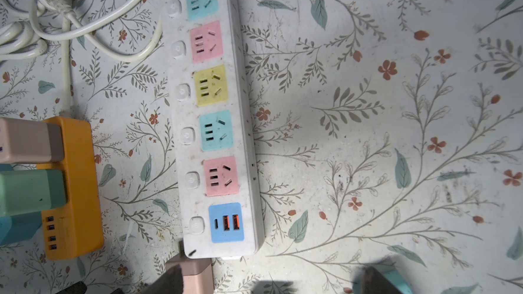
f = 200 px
- If the green block near (x=44, y=191) and the white power strip were packed into a tray keeping their left-to-right order from the photo, which end would the green block near (x=44, y=191) go in, right or left?
- left
- Which way, right or left, is the correct direction to pan the camera to centre the green block near (x=44, y=191)?
- left
